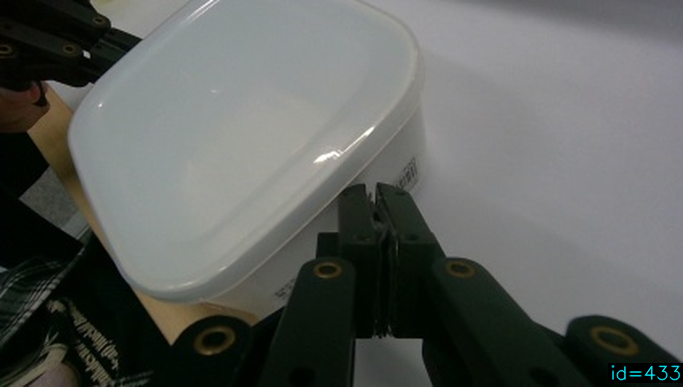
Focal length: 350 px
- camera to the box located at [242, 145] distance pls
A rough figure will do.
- I'd estimate 105 mm.
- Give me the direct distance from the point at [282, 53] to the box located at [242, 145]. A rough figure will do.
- That's roughly 43 mm.
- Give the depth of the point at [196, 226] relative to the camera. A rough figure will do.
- 95 mm, roughly.
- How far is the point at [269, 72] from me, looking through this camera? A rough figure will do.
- 124 mm.
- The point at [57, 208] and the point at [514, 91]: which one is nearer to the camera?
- The nearer one is the point at [514, 91].
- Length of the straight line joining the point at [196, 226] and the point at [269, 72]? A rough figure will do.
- ~61 mm
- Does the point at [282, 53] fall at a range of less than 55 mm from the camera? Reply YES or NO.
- NO
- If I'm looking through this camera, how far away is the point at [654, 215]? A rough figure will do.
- Roughly 125 mm.
